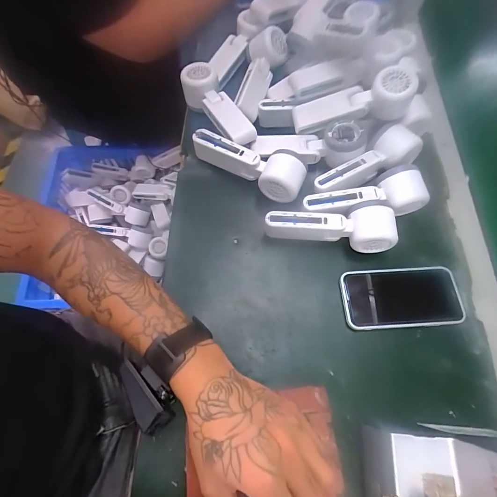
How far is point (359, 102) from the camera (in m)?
0.408
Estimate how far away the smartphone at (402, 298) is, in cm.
38.7
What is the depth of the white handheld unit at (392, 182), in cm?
41.0
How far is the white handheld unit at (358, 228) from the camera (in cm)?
39.7
